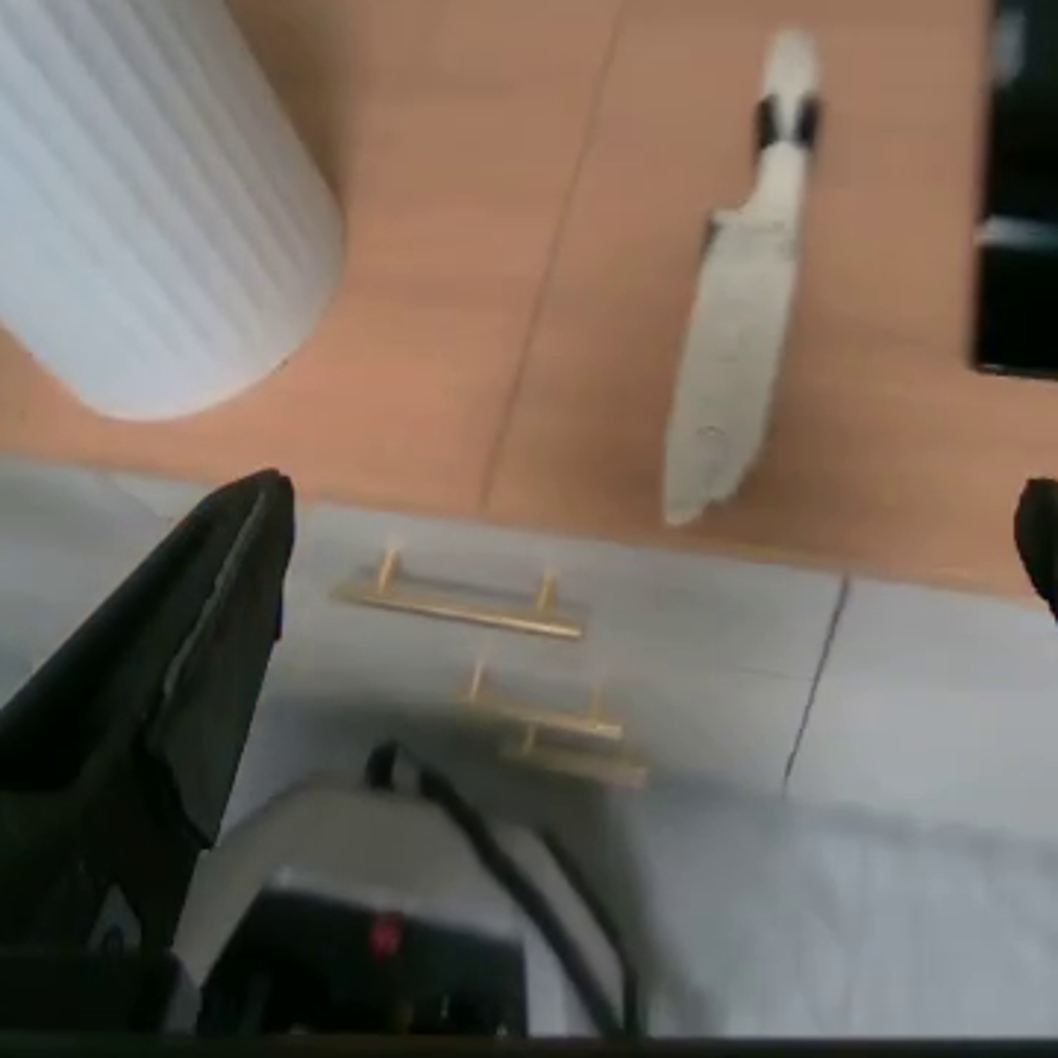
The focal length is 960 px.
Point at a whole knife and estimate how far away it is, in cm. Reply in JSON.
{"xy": [742, 310], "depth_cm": 42.8}
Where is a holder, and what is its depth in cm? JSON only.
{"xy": [54, 177], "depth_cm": 32.2}
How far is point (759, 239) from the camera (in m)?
0.44
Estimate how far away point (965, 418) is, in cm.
40.9
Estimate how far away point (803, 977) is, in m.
1.07
